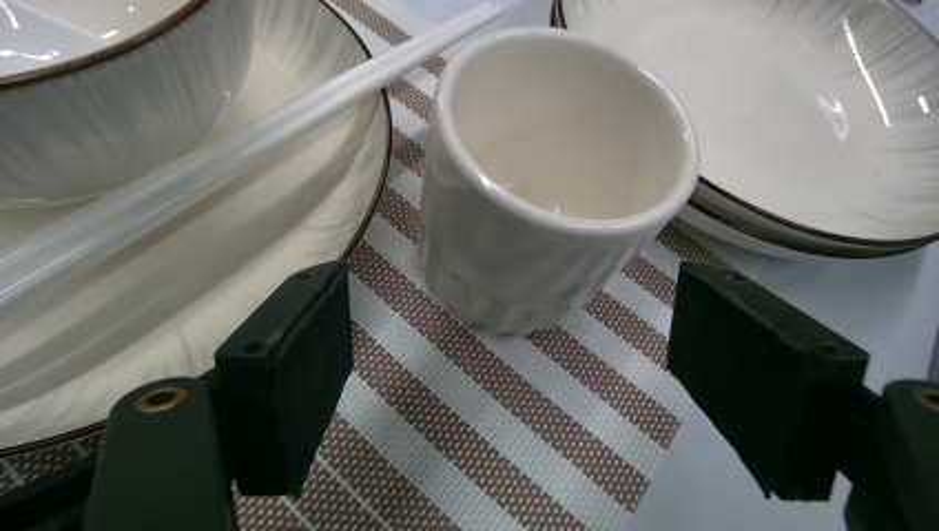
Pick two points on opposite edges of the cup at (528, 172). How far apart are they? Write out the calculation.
Actual size: about 5.9 cm
Opposite edges: (439, 84), (621, 265)
Size in pixels = sqrt((621 - 439)^2 + (265 - 84)^2) = 257 px
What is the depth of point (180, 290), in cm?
14.0
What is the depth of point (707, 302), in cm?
8.7
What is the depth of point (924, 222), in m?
0.171
